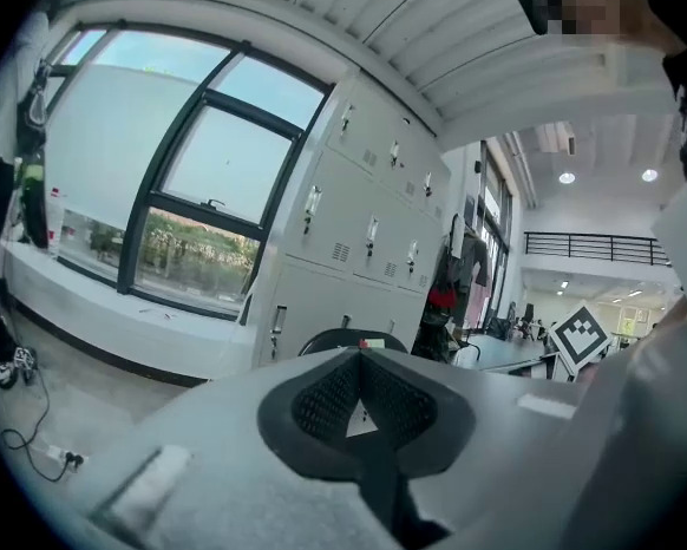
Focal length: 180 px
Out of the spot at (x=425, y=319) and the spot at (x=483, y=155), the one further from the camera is the spot at (x=483, y=155).
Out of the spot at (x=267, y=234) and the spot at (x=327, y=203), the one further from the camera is the spot at (x=267, y=234).
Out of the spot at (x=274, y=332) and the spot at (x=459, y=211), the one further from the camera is the spot at (x=459, y=211).
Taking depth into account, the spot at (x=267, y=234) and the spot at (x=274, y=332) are 0.84m apart.
